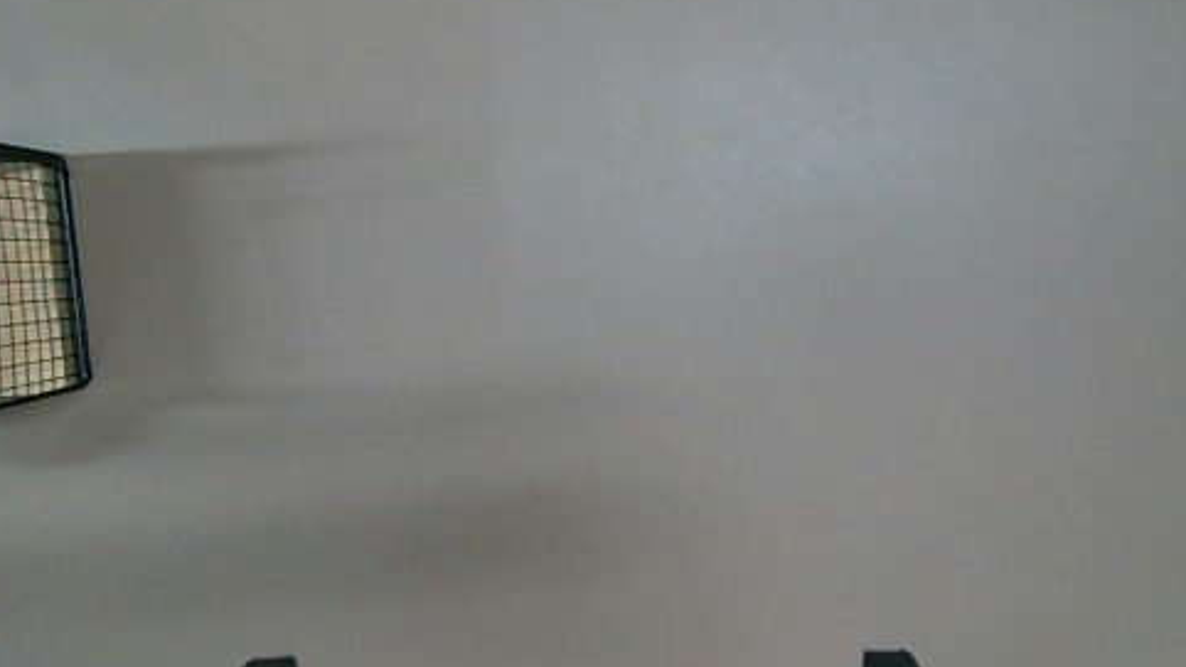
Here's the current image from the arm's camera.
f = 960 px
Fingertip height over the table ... 19.2 inches
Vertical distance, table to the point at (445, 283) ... 0.0 inches
